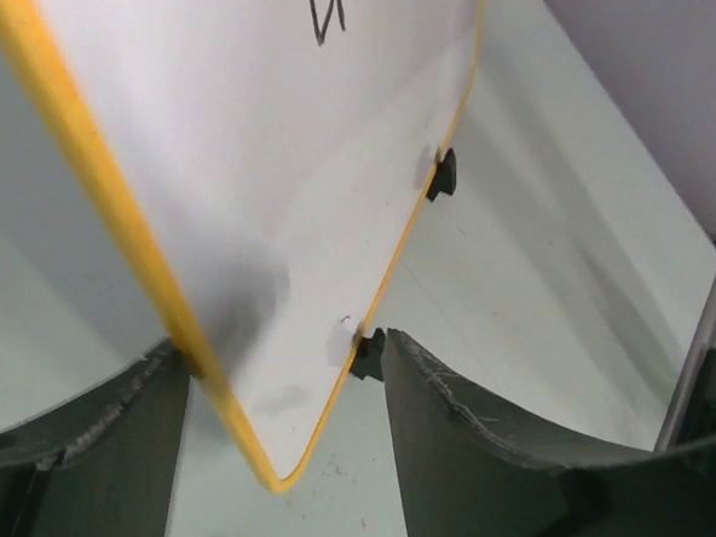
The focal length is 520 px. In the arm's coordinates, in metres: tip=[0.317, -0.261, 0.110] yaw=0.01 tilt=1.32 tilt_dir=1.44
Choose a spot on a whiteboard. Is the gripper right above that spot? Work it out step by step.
Whiteboard: pixel (250, 105)
Where the gripper would land: (268, 357)
Gap right in the picture ≈ -0.032 m
Gap up in the picture ≈ 0.042 m
Picture right, in the arm's axes = (cos(yaw), sin(yaw)) = (cos(0.01), sin(0.01)) = (1.000, 0.010)
Picture up, in the arm's axes = (-sin(yaw), cos(yaw)) = (-0.010, 1.000)
Move = gap right · picture right + gap up · picture up = -0.032 · (1.000, 0.010) + 0.042 · (-0.010, 1.000) = (-0.032, 0.042) m
Goal = tip + move = (0.317, -0.261) + (-0.032, 0.042) = (0.285, -0.219) m
Length of the move = √((-0.032)² + 0.042²) = 0.053 m
Lined up (within 0.02 m)? 0.053 ≥ 0.02, so no
